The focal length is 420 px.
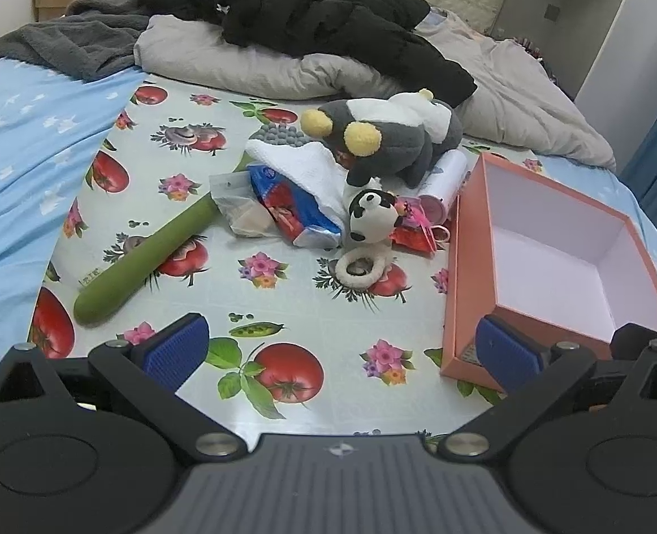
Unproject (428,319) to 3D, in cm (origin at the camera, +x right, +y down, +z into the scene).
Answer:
(12.1, 6.5, 50.7)

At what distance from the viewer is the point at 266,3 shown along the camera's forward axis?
2.504ft

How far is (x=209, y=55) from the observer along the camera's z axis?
0.783 metres

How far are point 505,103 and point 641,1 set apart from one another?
1.519 m

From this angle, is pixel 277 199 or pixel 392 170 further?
pixel 392 170

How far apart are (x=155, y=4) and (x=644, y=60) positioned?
236.7 centimetres

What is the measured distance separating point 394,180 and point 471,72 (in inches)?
22.69

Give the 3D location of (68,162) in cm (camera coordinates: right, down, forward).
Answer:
(-38.1, -14.1, 51.8)

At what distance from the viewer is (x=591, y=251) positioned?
662 millimetres

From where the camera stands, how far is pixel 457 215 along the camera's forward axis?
63.3 cm

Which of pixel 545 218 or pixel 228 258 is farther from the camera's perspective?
pixel 545 218

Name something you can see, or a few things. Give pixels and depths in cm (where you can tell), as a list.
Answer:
- grey penguin plush [401,136]: 62.2 cm
- white cloth [310,164]: 54.8 cm
- small panda toy [372,215]: 50.3 cm
- orange box [649,272]: 50.9 cm
- pale ring [364,263]
- green roll [146,255]: 43.6 cm

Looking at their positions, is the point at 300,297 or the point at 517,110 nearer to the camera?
the point at 300,297

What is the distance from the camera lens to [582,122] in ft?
3.704

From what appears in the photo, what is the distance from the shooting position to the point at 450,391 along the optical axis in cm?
43.9

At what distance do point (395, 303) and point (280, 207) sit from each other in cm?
19.5

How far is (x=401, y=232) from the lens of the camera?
1.996 ft

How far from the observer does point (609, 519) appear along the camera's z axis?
39mm
